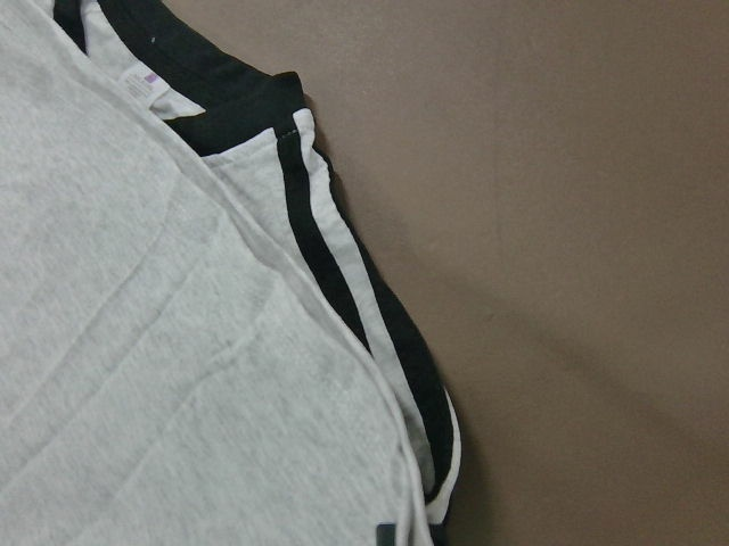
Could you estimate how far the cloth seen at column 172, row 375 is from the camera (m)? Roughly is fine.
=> about 0.22 meters
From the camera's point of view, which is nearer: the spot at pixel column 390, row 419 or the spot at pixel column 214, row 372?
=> the spot at pixel column 390, row 419
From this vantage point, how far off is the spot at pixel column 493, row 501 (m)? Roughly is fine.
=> about 0.18 meters
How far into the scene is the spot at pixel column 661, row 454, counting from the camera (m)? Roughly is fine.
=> about 0.17 meters
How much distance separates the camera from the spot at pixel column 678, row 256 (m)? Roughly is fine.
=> about 0.18 meters
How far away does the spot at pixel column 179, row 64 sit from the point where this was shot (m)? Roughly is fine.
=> about 0.26 meters
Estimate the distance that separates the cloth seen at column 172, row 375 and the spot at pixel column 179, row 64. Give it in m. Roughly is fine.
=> about 0.15 meters
